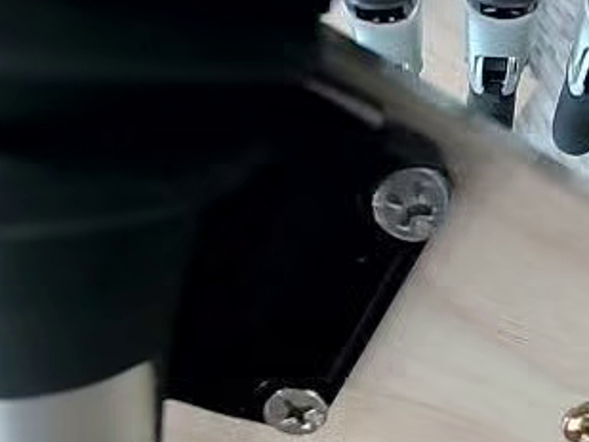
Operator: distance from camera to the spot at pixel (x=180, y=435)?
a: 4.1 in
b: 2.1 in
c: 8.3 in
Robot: a
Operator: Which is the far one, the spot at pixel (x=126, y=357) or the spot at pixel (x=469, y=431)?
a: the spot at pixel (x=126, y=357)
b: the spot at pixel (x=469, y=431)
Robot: b
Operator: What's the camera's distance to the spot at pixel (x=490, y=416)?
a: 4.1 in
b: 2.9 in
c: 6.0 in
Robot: a
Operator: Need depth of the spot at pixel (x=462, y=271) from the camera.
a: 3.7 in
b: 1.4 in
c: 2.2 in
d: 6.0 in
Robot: a
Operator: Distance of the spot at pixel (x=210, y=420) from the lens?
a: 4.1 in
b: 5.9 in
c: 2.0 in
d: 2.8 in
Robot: a
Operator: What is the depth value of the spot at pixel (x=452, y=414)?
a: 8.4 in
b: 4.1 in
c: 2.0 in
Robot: b
